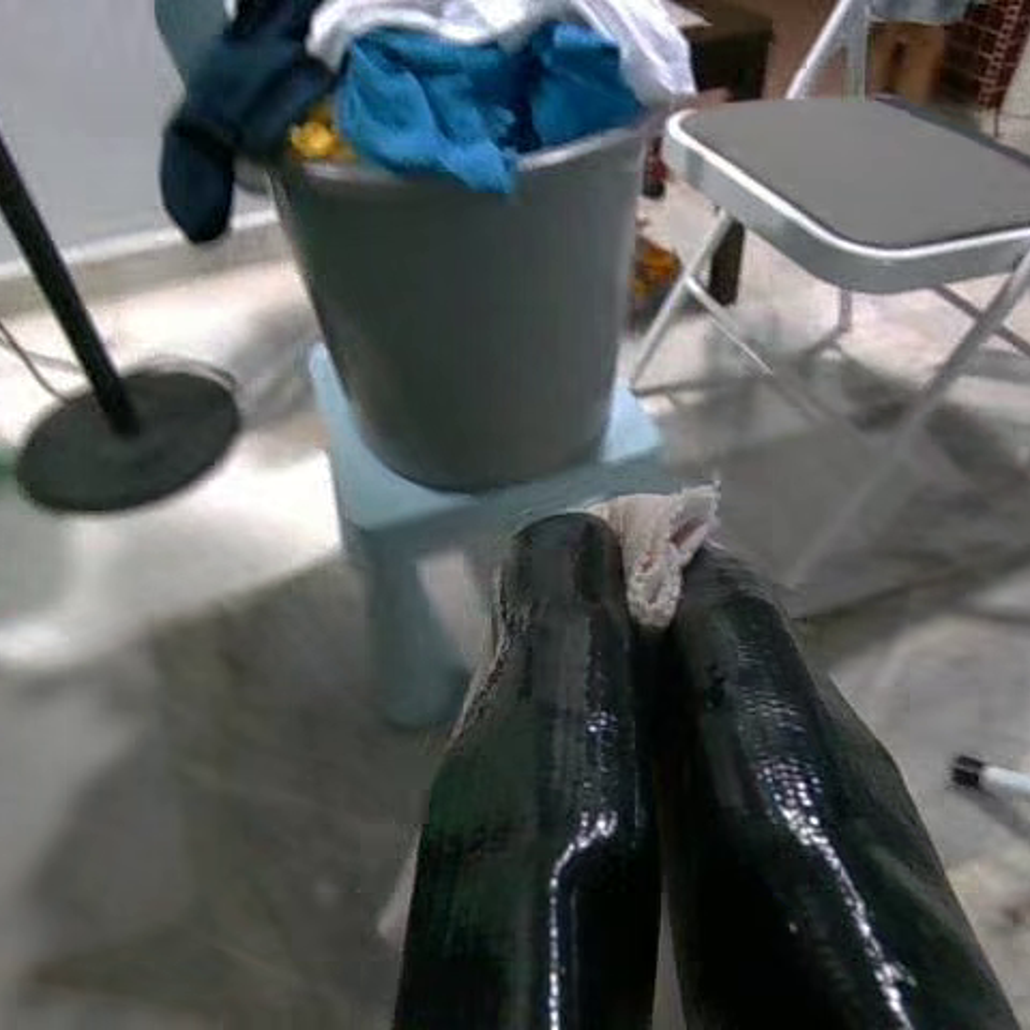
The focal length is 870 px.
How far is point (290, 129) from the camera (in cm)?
53.0
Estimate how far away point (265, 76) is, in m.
0.527
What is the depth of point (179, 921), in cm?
84.3
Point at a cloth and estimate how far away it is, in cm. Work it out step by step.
Position in the image: (430, 106)
Edge pixels: (340, 115), (638, 104)
Span in the image = sqrt((638 - 340)^2 + (115 - 104)^2) = 298 px
Physical span ≈ 18.9 cm
Distance = focal length * physical span / span in the image = 870 * 18.9 / 298 = 55.2 cm
